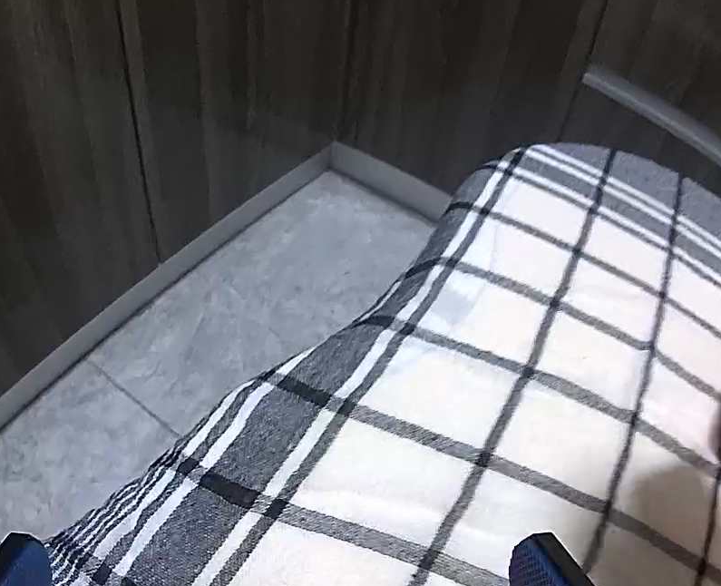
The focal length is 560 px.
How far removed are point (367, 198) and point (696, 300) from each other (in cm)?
82.3

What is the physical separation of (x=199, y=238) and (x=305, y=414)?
0.682 metres

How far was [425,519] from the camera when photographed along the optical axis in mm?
198

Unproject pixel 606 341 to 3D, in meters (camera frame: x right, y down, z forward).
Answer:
(0.131, 0.021, 0.277)

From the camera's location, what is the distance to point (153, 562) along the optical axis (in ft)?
0.558

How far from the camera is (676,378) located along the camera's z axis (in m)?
0.269

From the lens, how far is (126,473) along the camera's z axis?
0.670m

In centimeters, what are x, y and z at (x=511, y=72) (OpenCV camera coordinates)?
(23.3, -33.7, 78.0)

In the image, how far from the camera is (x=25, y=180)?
1.649 feet

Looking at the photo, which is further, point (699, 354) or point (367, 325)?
point (699, 354)

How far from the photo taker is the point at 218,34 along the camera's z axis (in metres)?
0.643

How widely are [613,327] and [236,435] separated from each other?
206 mm

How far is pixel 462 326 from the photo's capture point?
26.7cm

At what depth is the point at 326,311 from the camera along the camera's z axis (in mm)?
907

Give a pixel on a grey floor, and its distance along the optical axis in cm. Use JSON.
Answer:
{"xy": [196, 345], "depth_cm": 82.0}

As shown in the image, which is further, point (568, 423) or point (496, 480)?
point (568, 423)

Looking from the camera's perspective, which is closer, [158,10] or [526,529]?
[526,529]

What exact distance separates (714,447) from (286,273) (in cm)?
77.3
